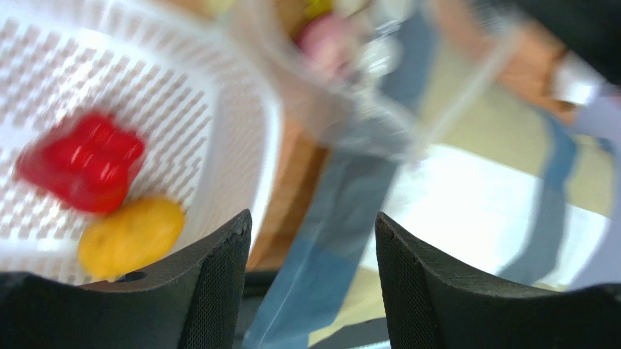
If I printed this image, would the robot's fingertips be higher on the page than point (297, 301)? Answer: Yes.
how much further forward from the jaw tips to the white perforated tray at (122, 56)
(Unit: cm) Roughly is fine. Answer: The approach-axis offset between the TCP and the white perforated tray at (122, 56) is 16 cm.
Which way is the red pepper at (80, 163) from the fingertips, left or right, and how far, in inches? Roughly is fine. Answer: Compared with the fingertips, the red pepper at (80, 163) sits off to the side by 7 in to the left.
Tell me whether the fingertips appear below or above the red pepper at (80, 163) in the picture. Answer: The fingertips appear below the red pepper at (80, 163) in the picture.
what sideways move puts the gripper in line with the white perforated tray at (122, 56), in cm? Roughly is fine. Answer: The lateral shift required before the jaws line up with the white perforated tray at (122, 56) is 16 cm to the left.
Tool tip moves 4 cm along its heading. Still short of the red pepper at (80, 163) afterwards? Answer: Yes
